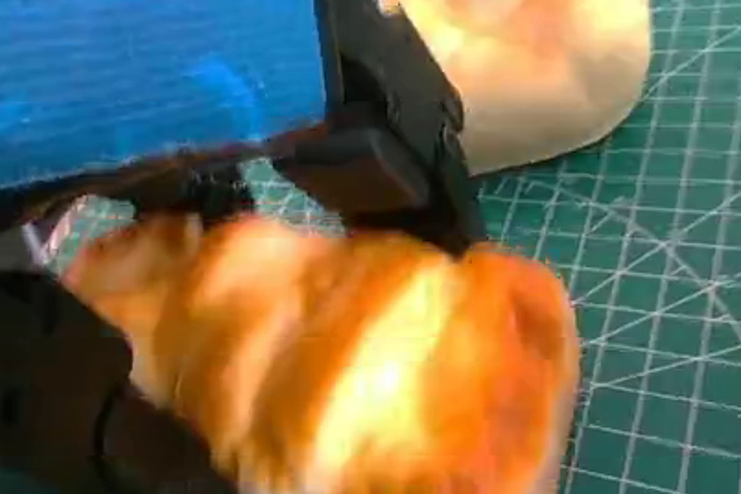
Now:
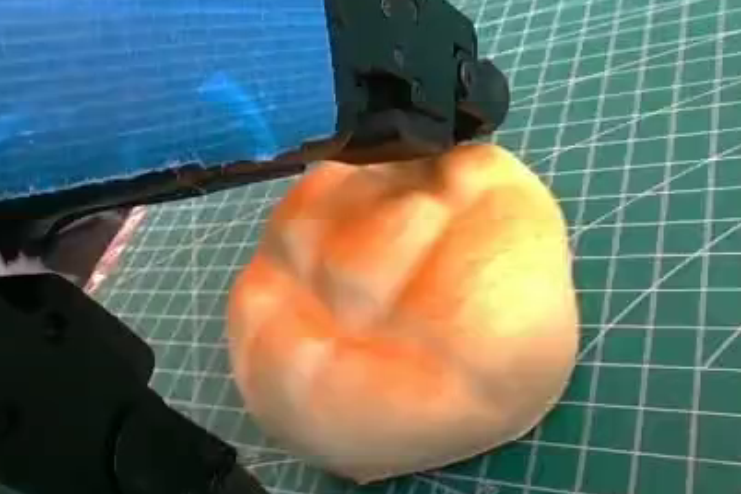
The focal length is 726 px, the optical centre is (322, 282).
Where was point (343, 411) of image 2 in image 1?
[468, 88]
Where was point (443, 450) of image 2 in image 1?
[539, 134]
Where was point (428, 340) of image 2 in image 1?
[545, 32]
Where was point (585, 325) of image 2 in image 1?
[650, 74]
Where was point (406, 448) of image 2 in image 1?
[512, 127]
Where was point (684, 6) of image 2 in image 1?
out of view
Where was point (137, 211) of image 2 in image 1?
hidden
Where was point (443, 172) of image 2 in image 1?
out of view
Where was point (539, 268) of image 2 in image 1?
out of view
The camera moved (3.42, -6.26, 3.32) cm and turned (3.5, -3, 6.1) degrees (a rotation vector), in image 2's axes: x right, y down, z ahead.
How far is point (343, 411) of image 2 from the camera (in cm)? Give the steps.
Match in image 1: (468, 88)
Lens distortion: small
Corrected for the turn = (468, 88) rotated by (-3.5, 3, -6.1) degrees = (486, 117)
Parallax in y = 117 - 411 = -294 px
Pixels from centre = 117 - 282 = -165 px
Depth = (focal length × move down - pixels from centre × move ahead) / parallax = (726 × (-6.26) - (-165) × 3.32) / (-294) = (-4544.76 - (-547.8)) / (-294) = -3996.96 / (-294) = 13.6 cm
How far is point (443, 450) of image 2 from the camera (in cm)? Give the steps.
Match in image 1: (539, 134)
Lens distortion: small
Corrected for the turn = (539, 134) rotated by (-3.5, 3, -6.1) degrees = (563, 153)
Parallax in y = 153 - 450 = -297 px
Pixels from centre = 153 - 282 = -129 px
Depth = (focal length × move down - pixels from centre × move ahead) / parallax = (726 × (-6.26) - (-129) × 3.32) / (-297) = (-4544.76 - (-428.28)) / (-297) = -4116.48 / (-297) = 13.9 cm
